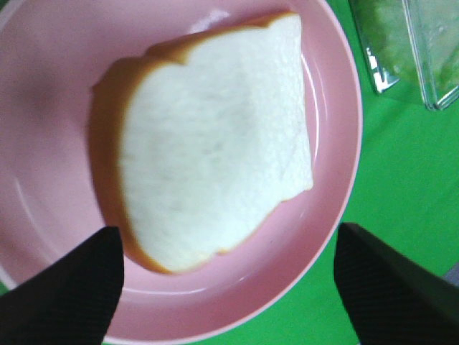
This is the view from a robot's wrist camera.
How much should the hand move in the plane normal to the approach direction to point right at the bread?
Needs 1.3 cm to the left and 1.9 cm up to point at the bread.
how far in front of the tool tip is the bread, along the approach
About 6.1 cm.
